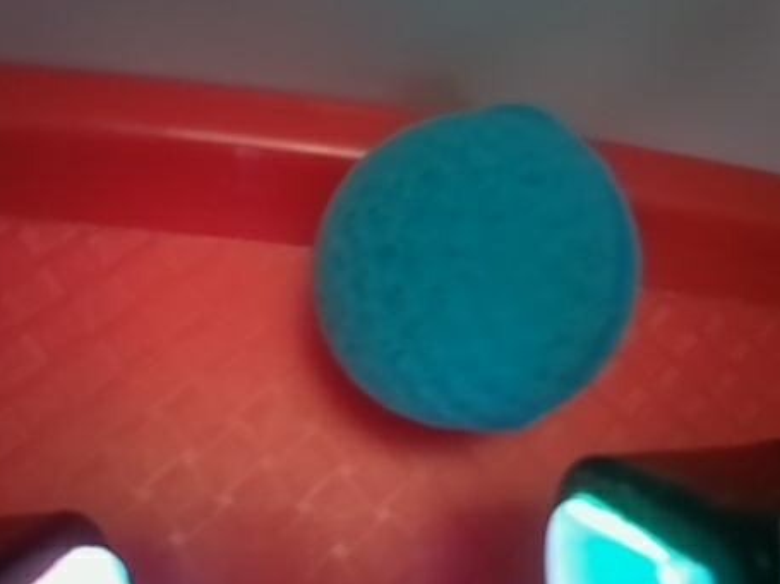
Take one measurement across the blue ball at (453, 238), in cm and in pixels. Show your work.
Actual size ≈ 3.5 cm
Opposite edges: (385, 144), (570, 398)
Size in the image = √((570 − 385)² + (398 − 144)²) = 314 px
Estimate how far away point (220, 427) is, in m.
0.08
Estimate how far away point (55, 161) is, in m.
0.08
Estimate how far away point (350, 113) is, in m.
0.08
